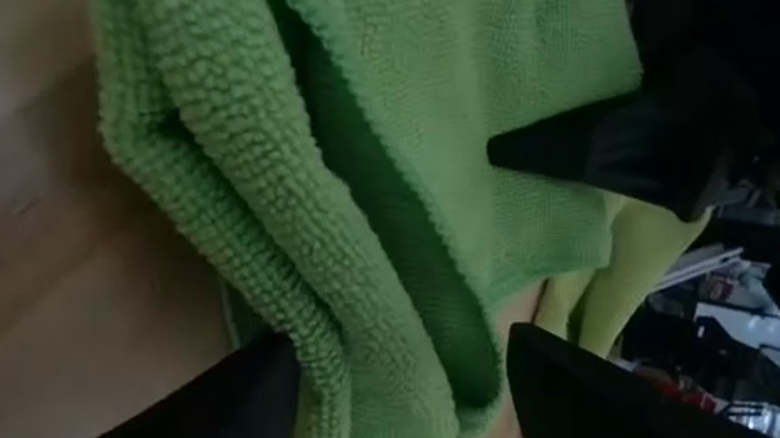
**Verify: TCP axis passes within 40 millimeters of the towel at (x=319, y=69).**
No.

